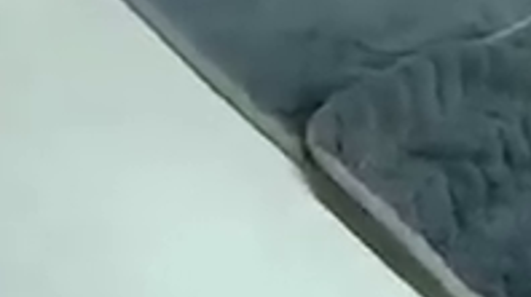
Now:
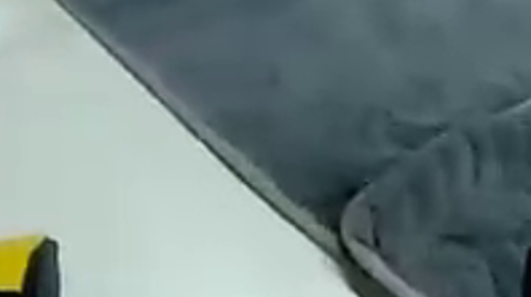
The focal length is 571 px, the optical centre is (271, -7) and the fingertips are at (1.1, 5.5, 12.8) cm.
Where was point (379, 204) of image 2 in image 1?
[343, 115]
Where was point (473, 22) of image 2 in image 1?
out of view
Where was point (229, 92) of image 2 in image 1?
[207, 13]
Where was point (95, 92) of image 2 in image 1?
[78, 10]
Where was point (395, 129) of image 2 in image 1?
[364, 54]
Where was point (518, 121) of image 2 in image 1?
[484, 50]
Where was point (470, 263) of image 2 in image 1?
[429, 175]
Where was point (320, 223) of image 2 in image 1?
[286, 130]
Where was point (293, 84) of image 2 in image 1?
[269, 8]
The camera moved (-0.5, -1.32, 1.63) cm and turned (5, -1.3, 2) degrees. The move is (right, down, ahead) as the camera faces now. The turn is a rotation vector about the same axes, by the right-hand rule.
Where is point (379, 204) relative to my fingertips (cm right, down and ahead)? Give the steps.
Same point in image 1: (343, 115)
Lens distortion: too large to triangulate
Depth by eye: about 21.4 cm
Right of the camera: about 4.3 cm
Down from the camera: about 8.4 cm
Offset = (right, down, depth) - fingertips = (4.3, 8.4, 21.4) - (1.1, 5.5, 12.8) = (3.2, 2.9, 8.6) cm
If I closed now, would that point be between the fingertips? no
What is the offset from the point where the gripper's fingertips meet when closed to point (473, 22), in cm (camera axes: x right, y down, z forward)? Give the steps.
Same point in image 1: out of view, so can't triangulate
Depth by eye: about 36.3 cm
Right of the camera: about 13.4 cm
Down from the camera: about 1.9 cm
Offset = (right, down, depth) - fingertips = (13.4, 1.9, 36.3) - (1.1, 5.5, 12.8) = (12.3, -3.6, 23.5) cm
If I closed now, would that point be between the fingertips? no
